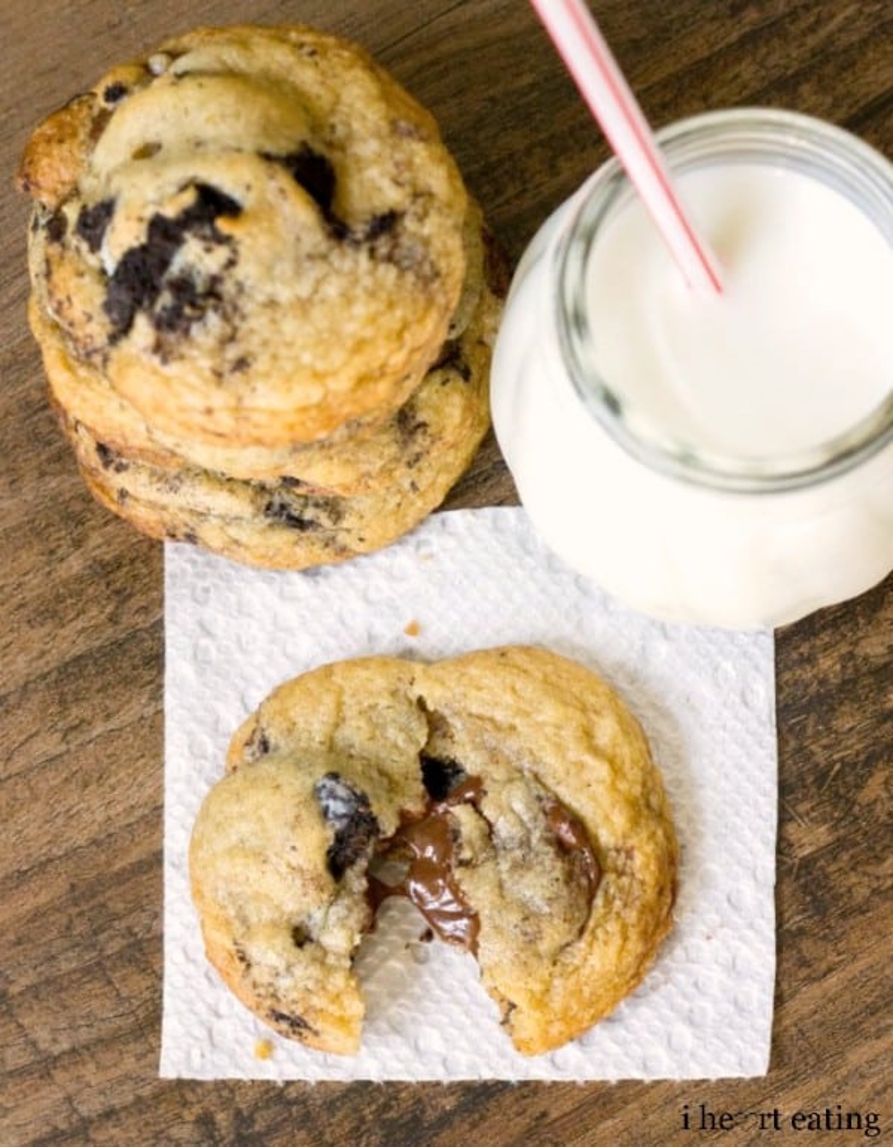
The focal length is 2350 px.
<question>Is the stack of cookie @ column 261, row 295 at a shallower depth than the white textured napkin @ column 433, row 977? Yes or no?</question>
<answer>yes</answer>
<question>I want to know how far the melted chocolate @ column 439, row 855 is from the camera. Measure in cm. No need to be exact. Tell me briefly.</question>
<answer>About 48 centimeters.</answer>
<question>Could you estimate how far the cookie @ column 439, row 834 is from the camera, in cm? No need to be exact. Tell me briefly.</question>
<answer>Close to 48 centimeters.</answer>
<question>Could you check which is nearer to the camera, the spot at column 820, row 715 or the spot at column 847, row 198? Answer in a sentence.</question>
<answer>The nearer one is the spot at column 847, row 198.</answer>
